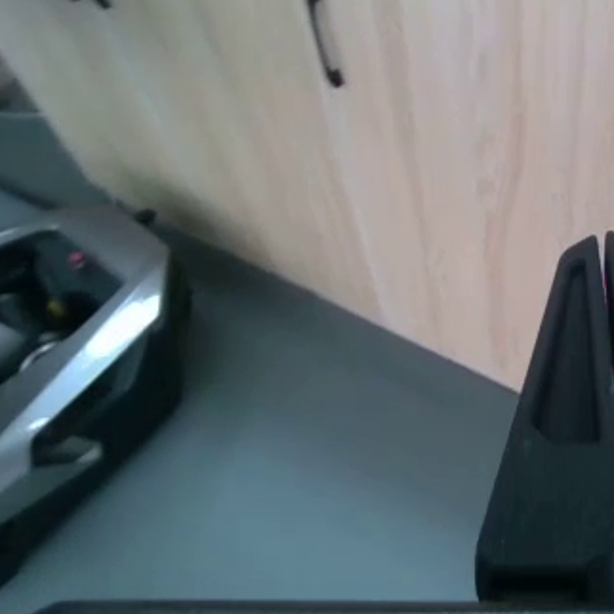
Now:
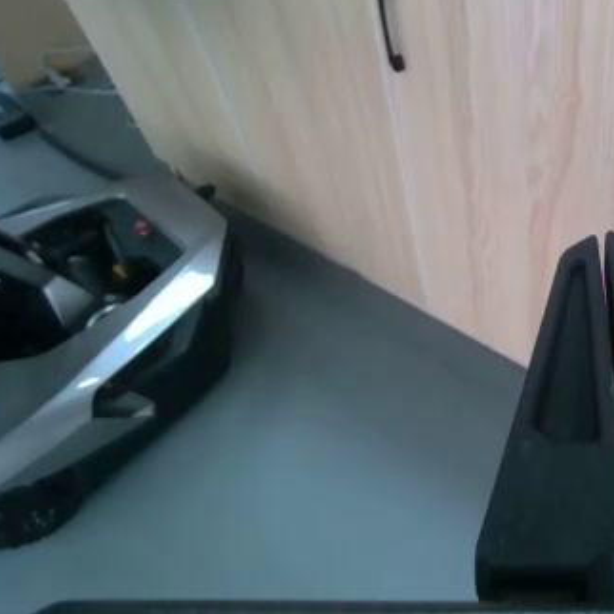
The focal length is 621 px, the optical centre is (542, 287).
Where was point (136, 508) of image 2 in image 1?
[87, 556]
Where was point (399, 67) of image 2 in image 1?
[337, 83]
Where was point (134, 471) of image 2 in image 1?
[83, 518]
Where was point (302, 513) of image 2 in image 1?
[266, 548]
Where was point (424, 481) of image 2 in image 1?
[392, 504]
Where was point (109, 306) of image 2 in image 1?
[45, 345]
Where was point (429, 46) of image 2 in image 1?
[368, 60]
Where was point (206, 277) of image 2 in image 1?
[150, 307]
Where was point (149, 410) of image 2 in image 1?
[95, 453]
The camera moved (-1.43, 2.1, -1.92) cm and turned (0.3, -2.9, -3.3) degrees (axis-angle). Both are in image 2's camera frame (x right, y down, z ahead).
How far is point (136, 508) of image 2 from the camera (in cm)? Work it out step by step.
Match in image 1: (87, 556)
Lens distortion: small
With the camera's turn undone = (87, 556) rotated by (-0.3, 2.9, 3.3) degrees = (119, 525)
Shift in x = 119 - 136 = -17 px
Pixels from centre = 119 - 542 = -423 px
Depth = (focal length × move right - pixels from centre × move ahead) / shift = (621 × (-1.43) - (-423) × (-1.92)) / (-17) = (-888.03 - 812.16) / (-17) = -1700.19 / (-17) = 100.0 cm
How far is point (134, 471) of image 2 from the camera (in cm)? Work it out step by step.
Match in image 1: (83, 518)
Lens distortion: small
With the camera's turn undone = (83, 518) rotated by (-0.3, 2.9, 3.3) degrees = (117, 488)
Shift in x = 117 - 134 = -17 px
Pixels from centre = 117 - 542 = -425 px
Depth = (focal length × move right - pixels from centre × move ahead) / shift = (621 × (-1.43) - (-425) × (-1.92)) / (-17) = (-888.03 - 816) / (-17) = -1704.03 / (-17) = 100.2 cm
